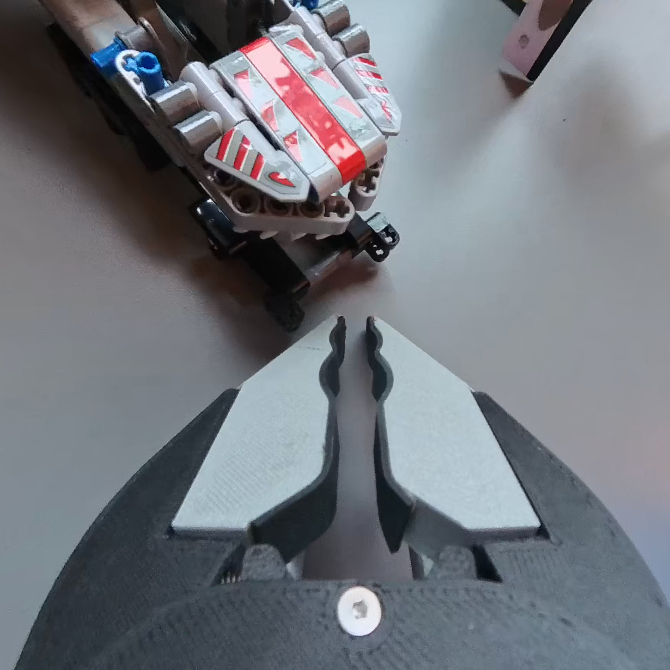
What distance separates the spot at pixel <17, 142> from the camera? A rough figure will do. 15cm
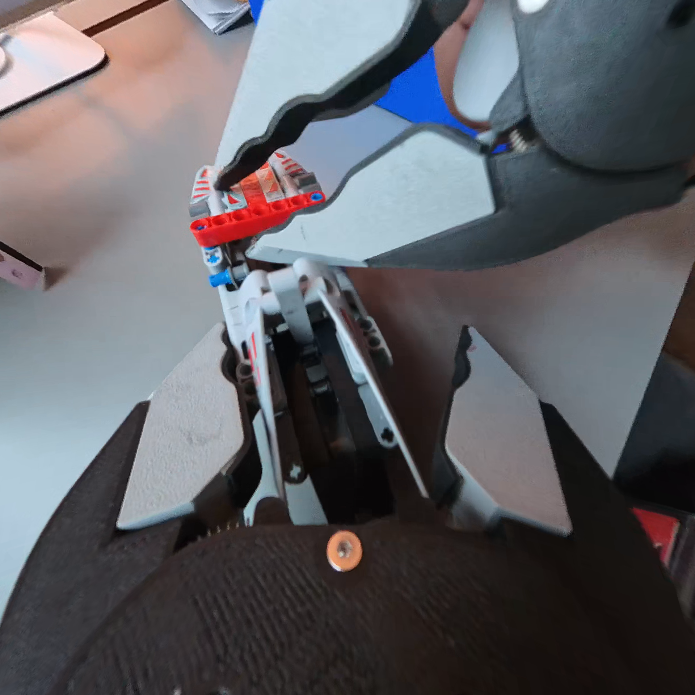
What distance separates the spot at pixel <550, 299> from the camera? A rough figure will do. 19cm
